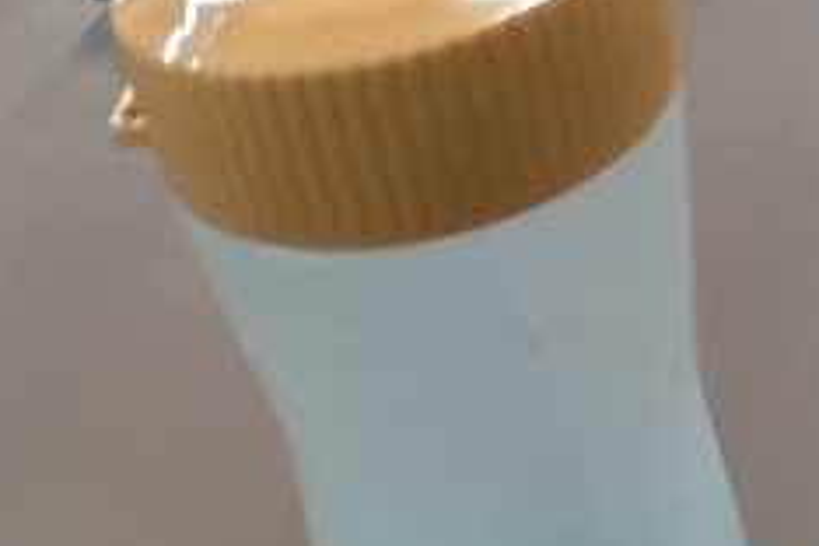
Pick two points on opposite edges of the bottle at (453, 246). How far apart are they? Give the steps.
Physical size ≈ 4.6 cm
Edges: (216, 289), (688, 204)
Size in pixels = √((688 - 216)² + (289 - 204)²) = 480 px
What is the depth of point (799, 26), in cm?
40.3
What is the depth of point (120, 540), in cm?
29.5
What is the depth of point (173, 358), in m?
0.34
